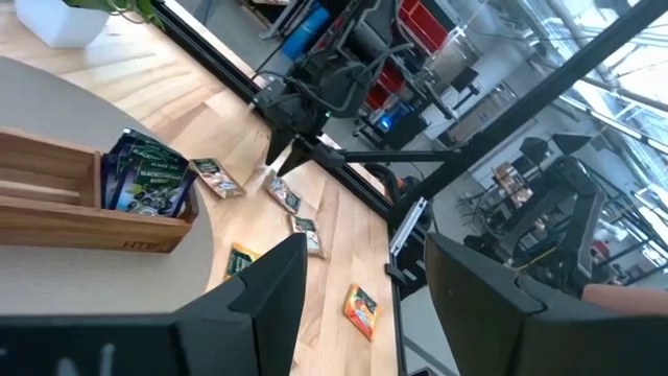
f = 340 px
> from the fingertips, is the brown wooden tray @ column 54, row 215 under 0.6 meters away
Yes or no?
yes
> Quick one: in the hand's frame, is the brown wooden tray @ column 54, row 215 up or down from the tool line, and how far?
down 0.050 meters
